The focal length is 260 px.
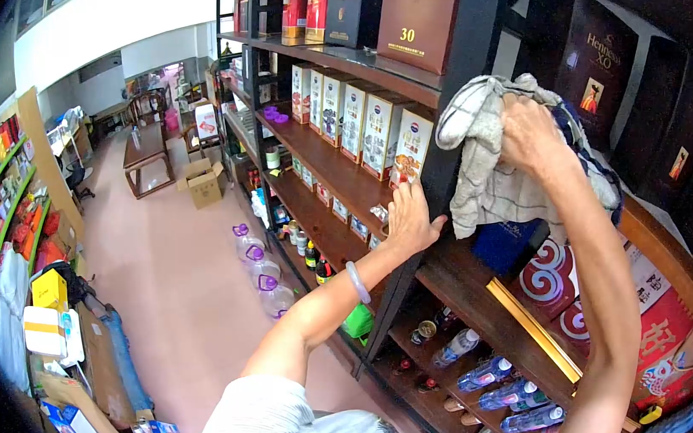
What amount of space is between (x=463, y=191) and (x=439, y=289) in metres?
0.27

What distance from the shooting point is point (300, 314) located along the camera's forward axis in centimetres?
32.3

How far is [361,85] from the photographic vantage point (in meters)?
0.63

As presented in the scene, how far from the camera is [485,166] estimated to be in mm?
251

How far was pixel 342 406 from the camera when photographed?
133.0 centimetres

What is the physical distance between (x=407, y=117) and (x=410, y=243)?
1.083 ft

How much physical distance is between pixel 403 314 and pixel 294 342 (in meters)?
0.51

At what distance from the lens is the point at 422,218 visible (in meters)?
0.39

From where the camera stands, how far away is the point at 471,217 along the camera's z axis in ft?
1.07

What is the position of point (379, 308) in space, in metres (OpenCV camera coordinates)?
(0.099, 0.290, 0.780)

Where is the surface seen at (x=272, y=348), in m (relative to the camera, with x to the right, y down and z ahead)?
(-0.088, 0.155, 0.268)

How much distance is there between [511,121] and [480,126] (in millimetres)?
36

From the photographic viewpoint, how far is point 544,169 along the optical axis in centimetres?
19.0

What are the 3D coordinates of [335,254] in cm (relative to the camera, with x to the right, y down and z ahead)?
(-4.0, 14.6, 98.2)

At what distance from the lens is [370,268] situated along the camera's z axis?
36.5 cm

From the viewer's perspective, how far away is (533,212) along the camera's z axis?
26.9cm
